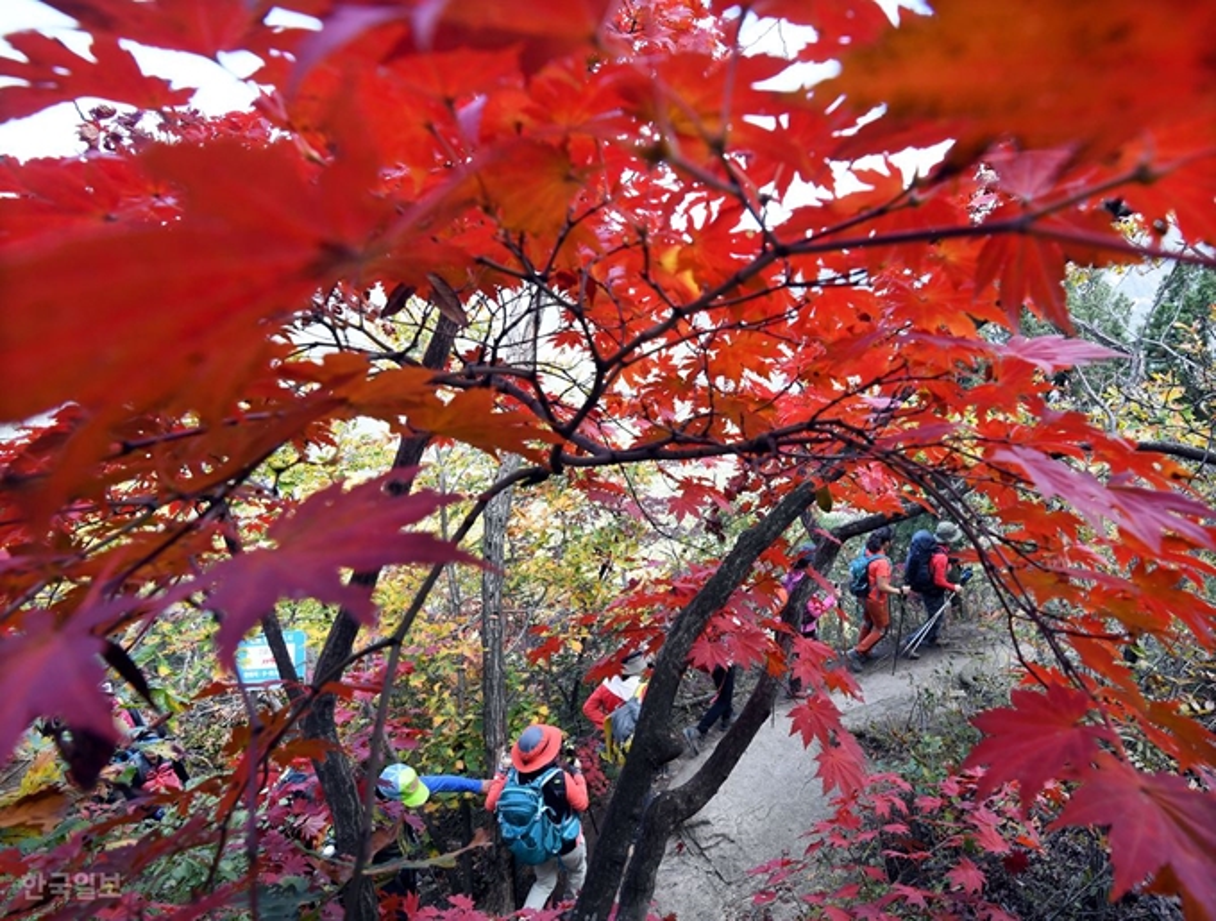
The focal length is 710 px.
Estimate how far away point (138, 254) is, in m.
0.81
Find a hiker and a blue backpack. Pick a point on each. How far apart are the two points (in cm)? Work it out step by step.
Hiker: at (542, 812), depth ≈ 344.8 cm
Blue backpack: at (532, 819), depth ≈ 341.1 cm
Gap across the image ≈ 5.0 cm
Depth gap = 344.8 - 341.1 = 3.7 cm
Distance = √(gap across the image² + depth gap²) = √(5.0² + 3.7²) = 6.2 cm
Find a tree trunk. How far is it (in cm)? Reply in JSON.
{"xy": [496, 666], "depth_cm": 433.8}
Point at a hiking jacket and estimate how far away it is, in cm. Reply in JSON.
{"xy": [553, 796], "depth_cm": 348.6}
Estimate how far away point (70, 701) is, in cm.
90.5
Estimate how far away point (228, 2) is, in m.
1.03
